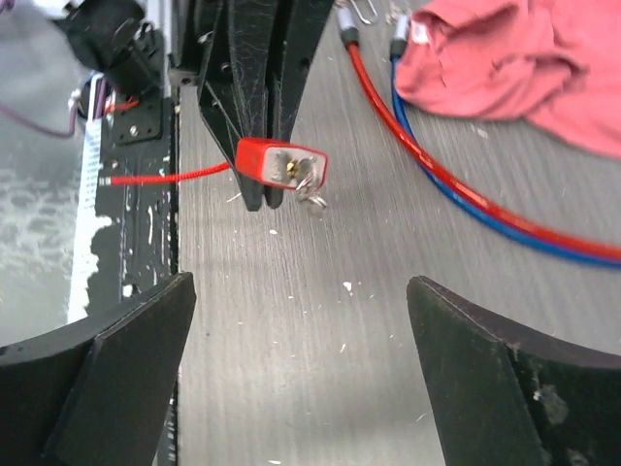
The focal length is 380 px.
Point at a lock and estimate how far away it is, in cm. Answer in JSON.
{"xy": [279, 161], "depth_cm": 16.1}
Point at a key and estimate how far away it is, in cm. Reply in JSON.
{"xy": [309, 186], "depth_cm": 17.2}
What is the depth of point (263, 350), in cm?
39.8
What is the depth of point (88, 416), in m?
0.078
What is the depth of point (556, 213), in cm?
40.1
